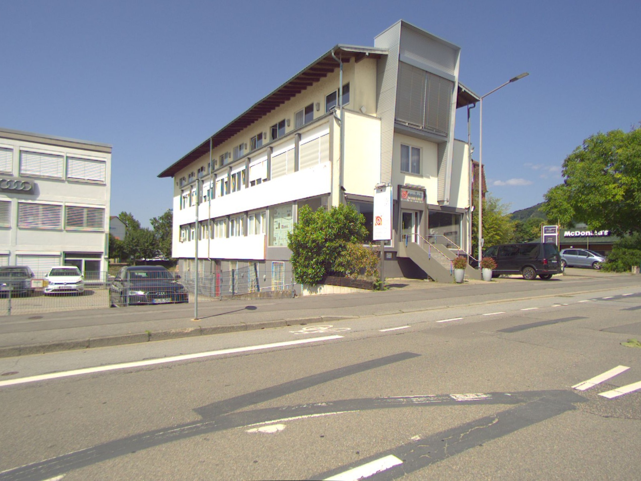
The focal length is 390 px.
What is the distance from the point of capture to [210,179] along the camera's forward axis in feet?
114

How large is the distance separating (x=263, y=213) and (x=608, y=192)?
28314mm

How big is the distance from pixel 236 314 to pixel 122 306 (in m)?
2.98

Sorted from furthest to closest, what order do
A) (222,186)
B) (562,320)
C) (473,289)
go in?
(222,186), (473,289), (562,320)

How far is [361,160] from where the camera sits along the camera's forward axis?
69.0 feet

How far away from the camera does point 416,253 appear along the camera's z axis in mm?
20960

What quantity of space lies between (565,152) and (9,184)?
139 ft

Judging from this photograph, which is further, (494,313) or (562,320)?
(494,313)

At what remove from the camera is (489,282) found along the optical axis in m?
17.9

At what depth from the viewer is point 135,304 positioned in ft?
32.9

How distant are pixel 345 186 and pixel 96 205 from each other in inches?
663

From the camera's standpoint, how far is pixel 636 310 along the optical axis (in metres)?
10.4

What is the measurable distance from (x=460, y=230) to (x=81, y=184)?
969 inches

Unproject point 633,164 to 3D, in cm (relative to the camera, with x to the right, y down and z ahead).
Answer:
(2202, -514, 2917)

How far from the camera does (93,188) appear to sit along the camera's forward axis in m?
25.1

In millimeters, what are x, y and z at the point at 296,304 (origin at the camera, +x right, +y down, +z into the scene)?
(-674, 1713, 11040)

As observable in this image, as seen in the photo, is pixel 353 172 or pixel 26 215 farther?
pixel 26 215

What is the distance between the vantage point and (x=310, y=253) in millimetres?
18072

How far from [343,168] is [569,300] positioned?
1123 centimetres

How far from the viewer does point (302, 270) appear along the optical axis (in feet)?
62.1

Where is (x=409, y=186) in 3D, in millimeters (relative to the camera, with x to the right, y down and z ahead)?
(5116, -2990, 23108)

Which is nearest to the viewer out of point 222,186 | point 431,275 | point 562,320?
point 562,320
